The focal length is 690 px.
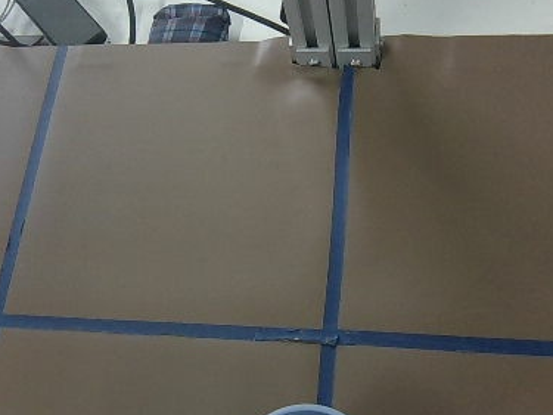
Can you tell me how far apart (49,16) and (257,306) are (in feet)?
1.26

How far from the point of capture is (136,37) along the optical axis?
66.6 cm

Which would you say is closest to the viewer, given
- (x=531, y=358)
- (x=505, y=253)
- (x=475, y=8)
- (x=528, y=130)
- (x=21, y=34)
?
(x=531, y=358)

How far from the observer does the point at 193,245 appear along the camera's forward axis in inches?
19.60

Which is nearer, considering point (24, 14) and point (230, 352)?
point (230, 352)

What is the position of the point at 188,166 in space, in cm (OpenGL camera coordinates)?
(-6.8, 3.1, -52.5)

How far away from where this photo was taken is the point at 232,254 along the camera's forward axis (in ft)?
1.61

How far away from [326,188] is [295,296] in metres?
0.08

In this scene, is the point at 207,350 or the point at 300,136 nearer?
the point at 207,350

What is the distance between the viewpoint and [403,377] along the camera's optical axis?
17.20 inches

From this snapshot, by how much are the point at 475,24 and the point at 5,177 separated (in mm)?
427

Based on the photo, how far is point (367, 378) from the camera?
0.44 m

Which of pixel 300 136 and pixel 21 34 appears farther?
pixel 21 34

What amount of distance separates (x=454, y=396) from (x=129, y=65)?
0.36m

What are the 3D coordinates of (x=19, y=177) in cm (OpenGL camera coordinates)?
(-20.3, 2.3, -54.6)

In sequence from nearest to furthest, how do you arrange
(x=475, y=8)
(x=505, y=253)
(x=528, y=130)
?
(x=505, y=253) < (x=528, y=130) < (x=475, y=8)

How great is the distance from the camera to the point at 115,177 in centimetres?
53.2

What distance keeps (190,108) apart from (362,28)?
0.15 metres

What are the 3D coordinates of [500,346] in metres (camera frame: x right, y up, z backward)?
(0.143, -0.088, -0.435)

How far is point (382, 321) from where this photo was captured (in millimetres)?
453

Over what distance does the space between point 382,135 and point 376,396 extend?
0.19 meters

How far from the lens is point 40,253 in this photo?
516 mm

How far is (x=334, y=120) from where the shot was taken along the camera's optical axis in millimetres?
519
